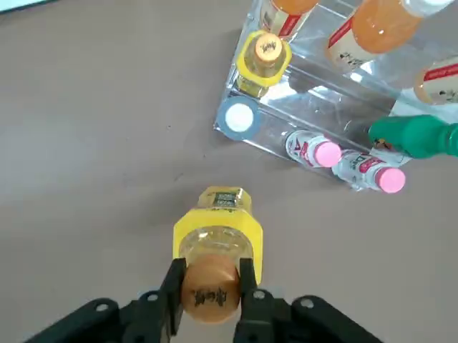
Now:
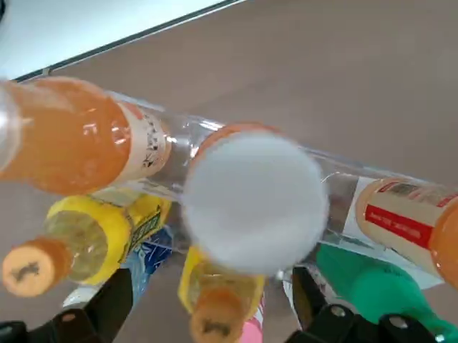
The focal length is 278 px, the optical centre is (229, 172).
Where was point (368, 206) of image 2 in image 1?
[428, 72]
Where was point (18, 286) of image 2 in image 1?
[264, 54]
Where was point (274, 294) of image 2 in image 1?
[322, 172]
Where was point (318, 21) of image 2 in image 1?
out of view
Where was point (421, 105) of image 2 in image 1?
out of view
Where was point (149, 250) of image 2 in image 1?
hidden
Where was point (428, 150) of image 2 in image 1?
out of view
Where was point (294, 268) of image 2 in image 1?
on the gripper
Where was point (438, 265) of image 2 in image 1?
out of view
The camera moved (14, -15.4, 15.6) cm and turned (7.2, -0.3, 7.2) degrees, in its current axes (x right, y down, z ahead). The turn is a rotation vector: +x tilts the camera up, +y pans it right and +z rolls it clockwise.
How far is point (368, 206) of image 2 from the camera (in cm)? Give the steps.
Match in image 1: (428, 72)
Lens distortion: small
With the camera's turn undone = (428, 72) rotated by (-7.2, 0.3, -7.2) degrees = (411, 87)
Shift in y = 87 - 206 = -119 px
Pixels from centre = 87 - 172 = -85 px
Depth = (focal length · move down - pixels from centre · move ahead) / shift = (278 · (-15.4) - (-85) · 15.6) / (-119) = (-4281.2 - (-1326)) / (-119) = -2955.2 / (-119) = 24.8 cm
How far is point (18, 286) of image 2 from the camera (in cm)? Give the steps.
Match in image 1: (264, 54)
Lens distortion: small
With the camera's turn undone = (264, 54) rotated by (-7.2, 0.3, -7.2) degrees = (252, 90)
Shift in x = 252 - 18 = 234 px
Pixels from centre = 252 - 229 = 23 px
Depth = (focal length · move right - pixels from centre · move ahead) / shift = (278 · 14 - 23 · 15.6) / 234 = (3892 - 358.8) / 234 = 3533.2 / 234 = 15.1 cm
